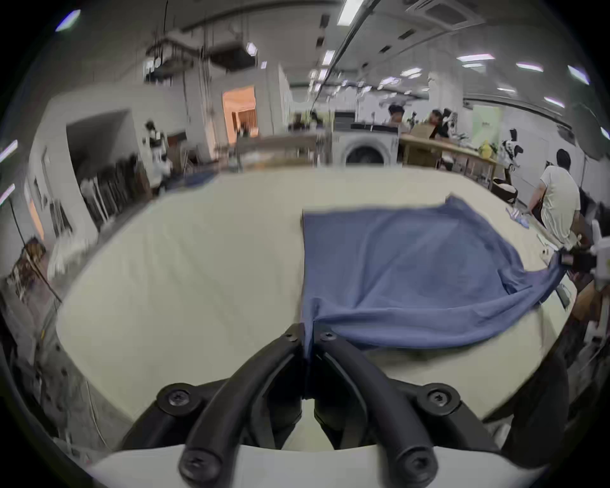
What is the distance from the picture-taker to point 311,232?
0.389 meters

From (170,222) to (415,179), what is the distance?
1.072 m

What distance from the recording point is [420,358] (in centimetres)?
17.2

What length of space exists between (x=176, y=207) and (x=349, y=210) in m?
0.644

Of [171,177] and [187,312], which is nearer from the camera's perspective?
[187,312]

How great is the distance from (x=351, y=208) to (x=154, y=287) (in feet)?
1.725

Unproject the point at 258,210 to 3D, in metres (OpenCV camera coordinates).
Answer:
(-0.137, -0.100, 0.515)

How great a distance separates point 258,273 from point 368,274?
19.0cm

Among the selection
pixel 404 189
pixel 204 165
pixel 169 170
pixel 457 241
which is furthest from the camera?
pixel 204 165

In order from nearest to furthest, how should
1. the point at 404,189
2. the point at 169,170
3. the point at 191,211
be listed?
the point at 191,211, the point at 404,189, the point at 169,170

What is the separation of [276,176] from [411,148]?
179.6cm

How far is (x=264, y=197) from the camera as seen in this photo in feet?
1.965

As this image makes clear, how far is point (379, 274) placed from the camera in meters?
0.285

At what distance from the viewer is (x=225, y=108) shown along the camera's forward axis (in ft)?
14.698

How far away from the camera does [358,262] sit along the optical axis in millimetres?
309

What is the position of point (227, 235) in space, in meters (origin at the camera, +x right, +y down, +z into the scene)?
(-0.187, -0.022, 0.413)

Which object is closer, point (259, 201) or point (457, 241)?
point (457, 241)

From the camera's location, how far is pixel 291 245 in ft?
1.224

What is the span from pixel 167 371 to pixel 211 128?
6564 millimetres

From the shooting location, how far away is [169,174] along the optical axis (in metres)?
2.637

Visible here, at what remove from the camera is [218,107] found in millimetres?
4388

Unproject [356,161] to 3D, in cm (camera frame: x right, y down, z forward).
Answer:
(43.7, -70.5, 140.1)

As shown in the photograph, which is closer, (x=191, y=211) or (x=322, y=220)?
(x=322, y=220)
